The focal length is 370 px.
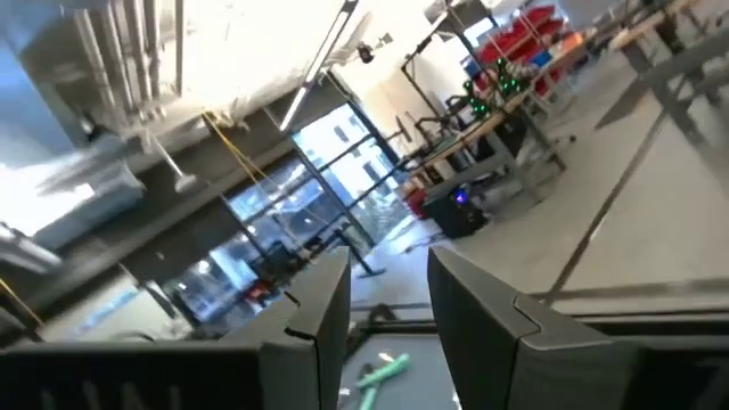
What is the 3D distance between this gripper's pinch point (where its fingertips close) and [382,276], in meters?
4.281

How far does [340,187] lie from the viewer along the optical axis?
186.87 inches

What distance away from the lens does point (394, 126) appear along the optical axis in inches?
185.76

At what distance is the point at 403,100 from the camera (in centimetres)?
456.5

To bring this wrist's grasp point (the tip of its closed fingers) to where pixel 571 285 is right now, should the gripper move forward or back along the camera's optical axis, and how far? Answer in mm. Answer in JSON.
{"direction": "forward", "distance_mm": 1855}

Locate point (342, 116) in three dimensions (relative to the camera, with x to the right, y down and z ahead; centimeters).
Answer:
(-26.8, -117.4, 488.4)

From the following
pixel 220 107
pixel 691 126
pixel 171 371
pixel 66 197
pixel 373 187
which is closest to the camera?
pixel 171 371

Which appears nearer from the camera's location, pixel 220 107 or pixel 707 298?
pixel 707 298

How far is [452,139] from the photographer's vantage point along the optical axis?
3.509m

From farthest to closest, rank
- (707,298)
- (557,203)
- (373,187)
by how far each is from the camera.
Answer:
(373,187), (557,203), (707,298)

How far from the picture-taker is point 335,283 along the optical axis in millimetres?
80

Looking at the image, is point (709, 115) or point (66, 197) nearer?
point (709, 115)

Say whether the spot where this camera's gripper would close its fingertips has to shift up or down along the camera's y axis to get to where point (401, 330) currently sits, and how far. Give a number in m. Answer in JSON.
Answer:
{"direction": "down", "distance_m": 0.226}

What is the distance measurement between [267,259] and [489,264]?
248.6 centimetres

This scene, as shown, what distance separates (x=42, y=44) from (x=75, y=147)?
3.882 ft

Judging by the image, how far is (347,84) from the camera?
470.8 cm

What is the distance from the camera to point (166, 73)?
3487 mm

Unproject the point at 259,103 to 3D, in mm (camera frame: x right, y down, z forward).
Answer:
(-1291, -1291, 4648)

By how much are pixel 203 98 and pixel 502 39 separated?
3.584m

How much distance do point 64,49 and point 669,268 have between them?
3.797m

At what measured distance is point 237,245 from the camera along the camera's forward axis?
13.981 feet

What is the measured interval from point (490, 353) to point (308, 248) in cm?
444.2

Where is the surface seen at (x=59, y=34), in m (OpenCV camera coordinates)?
(-2.006, -1.139, 2.448)

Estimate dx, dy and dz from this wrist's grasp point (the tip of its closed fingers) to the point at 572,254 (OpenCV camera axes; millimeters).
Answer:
(1230, 265, 2088)

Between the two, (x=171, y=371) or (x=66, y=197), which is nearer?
(x=171, y=371)

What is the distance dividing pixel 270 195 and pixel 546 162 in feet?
9.955

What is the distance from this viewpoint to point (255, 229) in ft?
14.314
